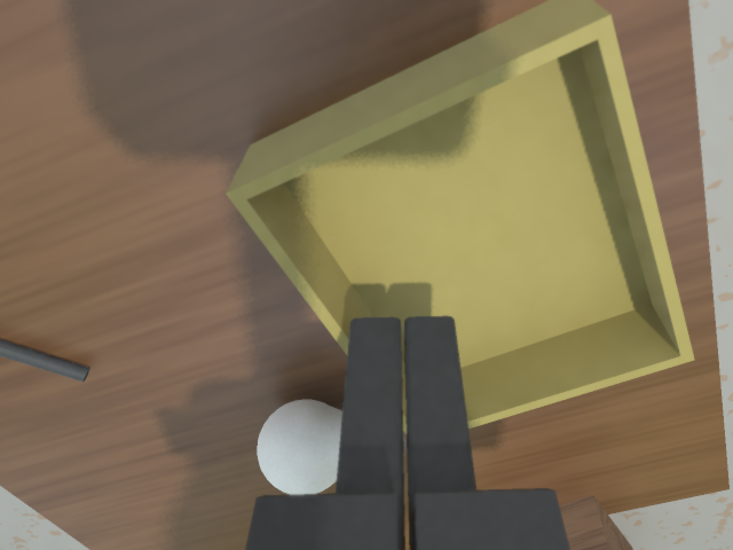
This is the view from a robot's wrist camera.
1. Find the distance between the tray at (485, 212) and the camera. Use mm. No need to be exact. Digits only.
141
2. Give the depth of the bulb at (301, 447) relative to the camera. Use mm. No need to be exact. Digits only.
167
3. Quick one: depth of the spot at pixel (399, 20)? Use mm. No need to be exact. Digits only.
118
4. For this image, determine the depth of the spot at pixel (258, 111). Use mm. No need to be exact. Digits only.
132
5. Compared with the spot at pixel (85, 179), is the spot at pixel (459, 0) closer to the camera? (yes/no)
Yes.
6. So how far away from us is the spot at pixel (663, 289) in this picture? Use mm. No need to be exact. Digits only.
127
